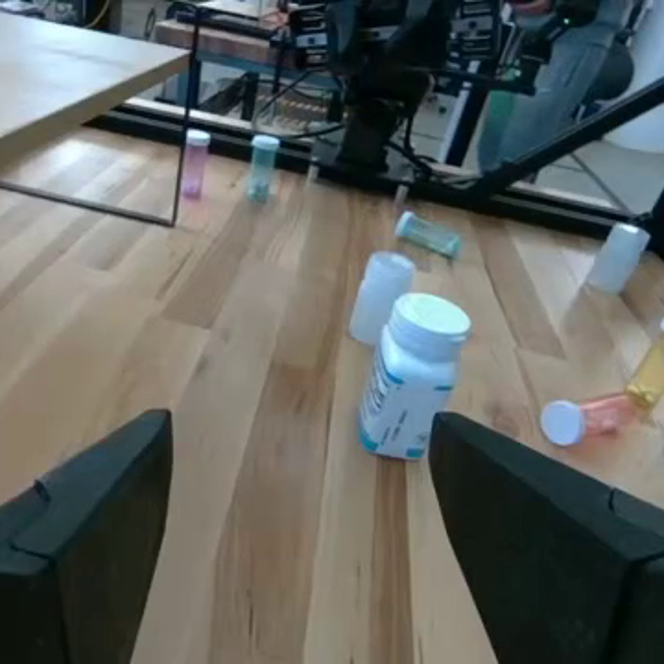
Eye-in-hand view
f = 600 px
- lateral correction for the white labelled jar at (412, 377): Right
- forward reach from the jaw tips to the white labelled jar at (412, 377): 7 inches
